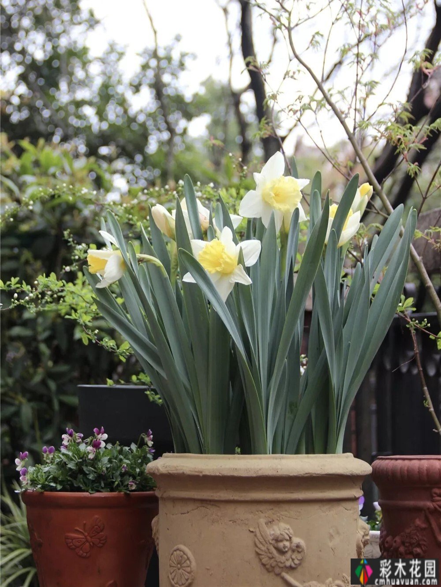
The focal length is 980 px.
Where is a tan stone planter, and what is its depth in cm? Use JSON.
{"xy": [258, 519], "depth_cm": 123.4}
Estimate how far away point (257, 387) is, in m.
1.27
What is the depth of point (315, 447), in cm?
132.7
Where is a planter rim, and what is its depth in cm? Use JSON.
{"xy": [260, 465], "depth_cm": 123.7}
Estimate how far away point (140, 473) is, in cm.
151.7
